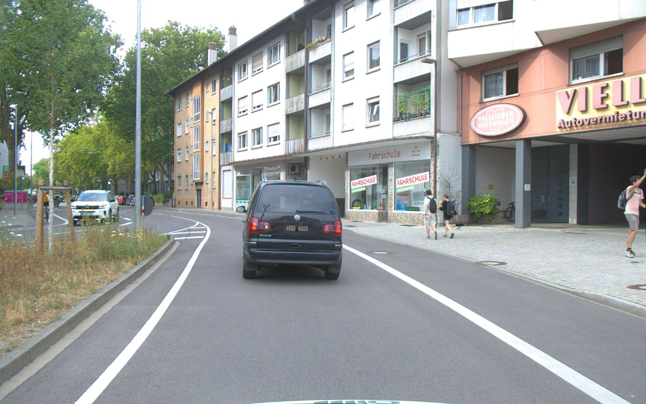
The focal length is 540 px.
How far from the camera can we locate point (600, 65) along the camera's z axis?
20.0 meters

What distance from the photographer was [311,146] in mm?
35316

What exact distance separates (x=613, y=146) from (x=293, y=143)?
19.8m

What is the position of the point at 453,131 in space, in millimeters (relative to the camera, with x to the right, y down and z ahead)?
(5807, -2956, 25204)

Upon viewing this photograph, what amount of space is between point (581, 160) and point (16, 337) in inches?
946

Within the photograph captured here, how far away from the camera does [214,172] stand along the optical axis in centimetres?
5085

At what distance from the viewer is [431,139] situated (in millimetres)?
25143

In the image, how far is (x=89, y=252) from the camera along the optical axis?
10441 mm

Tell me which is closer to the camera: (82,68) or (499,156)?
(82,68)

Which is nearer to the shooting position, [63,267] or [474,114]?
[63,267]

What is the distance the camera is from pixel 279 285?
871 centimetres

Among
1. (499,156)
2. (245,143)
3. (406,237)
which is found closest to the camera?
(406,237)

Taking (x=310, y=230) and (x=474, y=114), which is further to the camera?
(x=474, y=114)

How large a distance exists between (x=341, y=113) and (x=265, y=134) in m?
11.0

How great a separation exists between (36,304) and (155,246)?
6.77m

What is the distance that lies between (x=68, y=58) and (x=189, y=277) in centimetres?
470

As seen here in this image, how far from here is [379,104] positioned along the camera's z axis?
30.8 m

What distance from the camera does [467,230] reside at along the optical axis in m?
21.4

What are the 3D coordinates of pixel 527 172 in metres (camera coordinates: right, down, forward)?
(8.21, -1.04, 22.45)

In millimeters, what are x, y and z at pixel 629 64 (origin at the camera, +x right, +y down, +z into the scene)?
(10263, -4363, 18551)

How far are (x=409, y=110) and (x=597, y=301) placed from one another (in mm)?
18598

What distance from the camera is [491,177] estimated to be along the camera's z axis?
2639 cm

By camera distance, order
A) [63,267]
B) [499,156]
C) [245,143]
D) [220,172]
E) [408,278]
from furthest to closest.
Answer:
[220,172]
[245,143]
[499,156]
[408,278]
[63,267]
